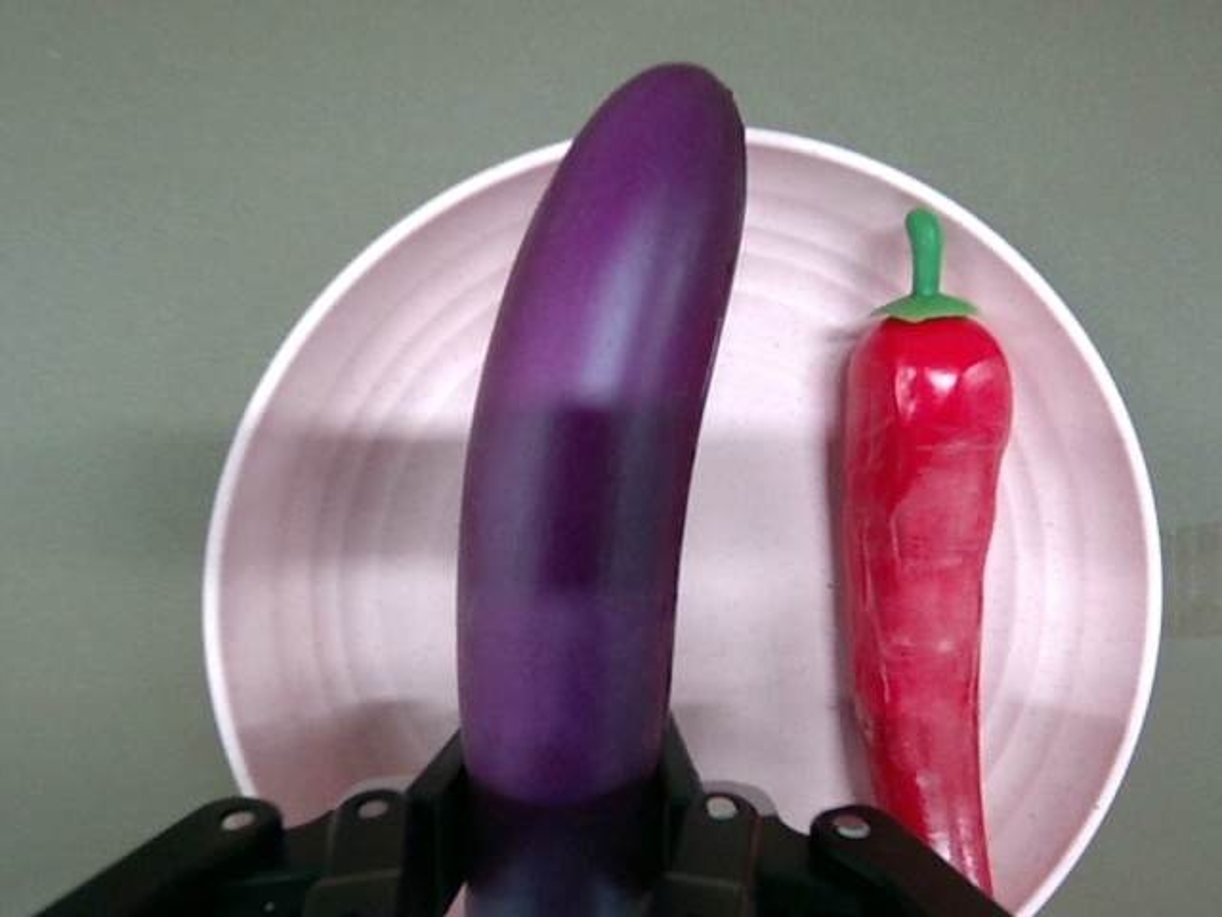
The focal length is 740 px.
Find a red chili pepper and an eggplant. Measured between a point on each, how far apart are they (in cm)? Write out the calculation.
Red chili pepper: at (930, 396), depth ≈ 14.5 cm
Eggplant: at (617, 291), depth ≈ 10.3 cm
Difference in the image plane ≈ 6.2 cm
Depth difference = 14.5 − 10.3 = 4.2 cm
Straight-line distance = √(difference in the image plane² + depth difference²) = √(6.2² + 4.2²) = 7.5 cm
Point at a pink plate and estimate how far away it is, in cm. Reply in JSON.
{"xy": [329, 577], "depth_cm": 15.8}
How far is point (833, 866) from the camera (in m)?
0.106
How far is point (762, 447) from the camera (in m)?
0.169
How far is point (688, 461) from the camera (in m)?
0.115
